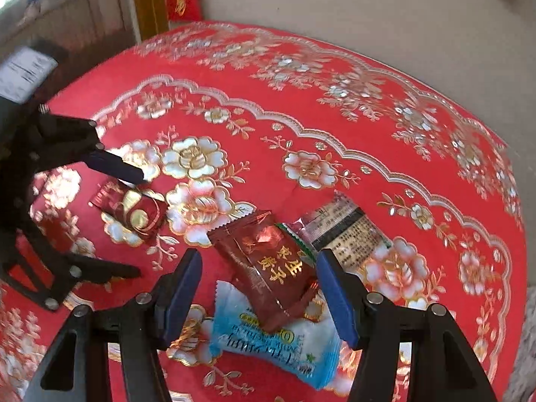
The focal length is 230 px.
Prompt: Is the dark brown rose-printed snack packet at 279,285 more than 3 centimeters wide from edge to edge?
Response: Yes

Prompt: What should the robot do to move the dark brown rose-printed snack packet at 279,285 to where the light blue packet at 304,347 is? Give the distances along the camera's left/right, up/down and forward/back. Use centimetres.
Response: right: 1.3, down: 3.2 and back: 2.0

